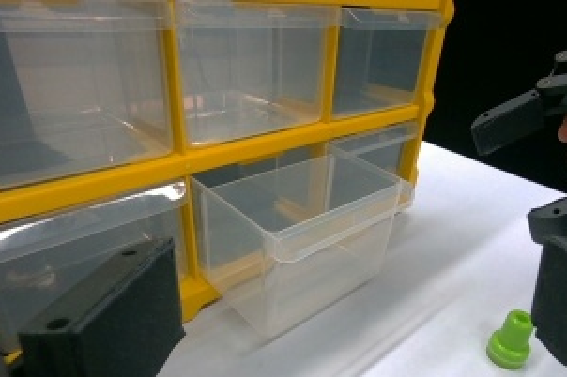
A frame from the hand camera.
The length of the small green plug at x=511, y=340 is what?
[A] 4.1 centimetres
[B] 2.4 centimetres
[A] 4.1 centimetres
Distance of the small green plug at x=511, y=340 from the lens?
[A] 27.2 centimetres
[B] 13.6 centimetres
[A] 27.2 centimetres
